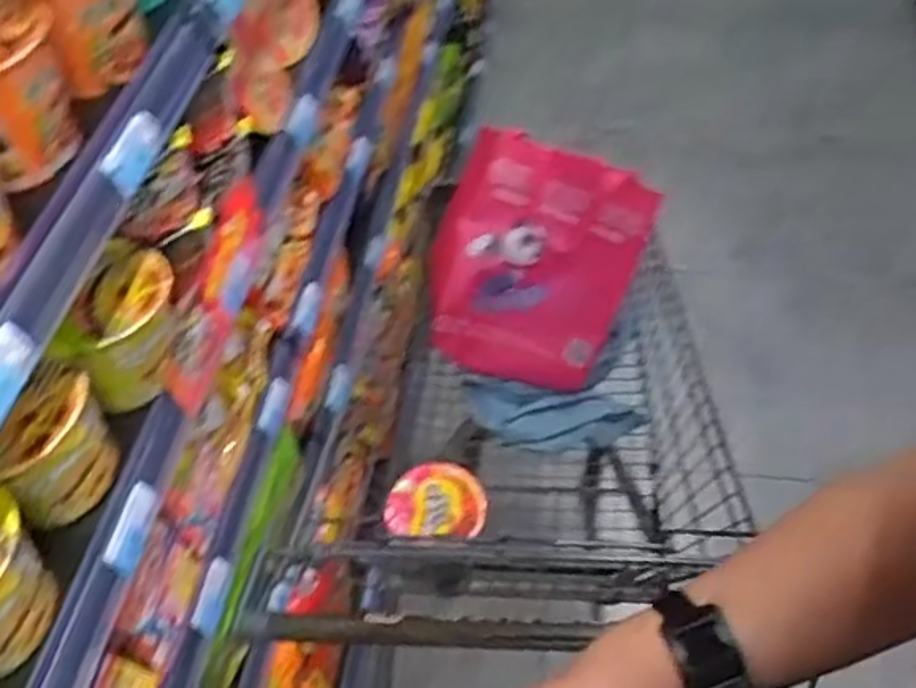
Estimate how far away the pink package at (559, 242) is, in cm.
133.7
